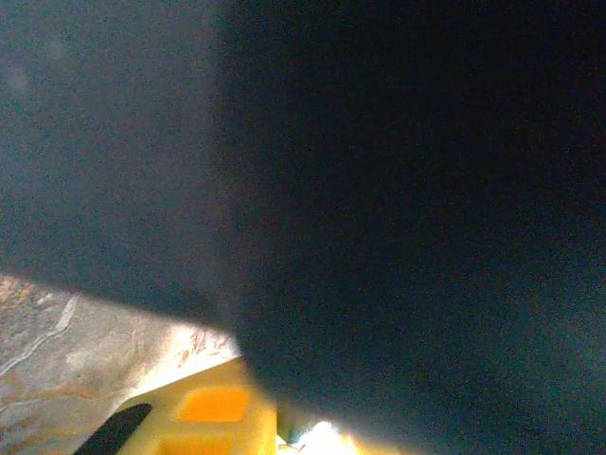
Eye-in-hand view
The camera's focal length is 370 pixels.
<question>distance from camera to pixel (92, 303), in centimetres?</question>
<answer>Approximately 7.5 centimetres.</answer>
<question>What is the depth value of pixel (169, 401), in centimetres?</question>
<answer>Maybe 6.4 centimetres.</answer>
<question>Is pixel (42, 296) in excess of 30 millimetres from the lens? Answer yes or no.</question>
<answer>Yes.</answer>
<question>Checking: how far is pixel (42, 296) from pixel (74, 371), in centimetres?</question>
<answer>Around 1.8 centimetres.</answer>
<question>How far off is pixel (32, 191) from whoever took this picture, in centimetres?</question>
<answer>I'd estimate 6.2 centimetres.</answer>
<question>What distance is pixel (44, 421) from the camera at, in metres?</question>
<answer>Roughly 0.068 metres from the viewpoint.</answer>
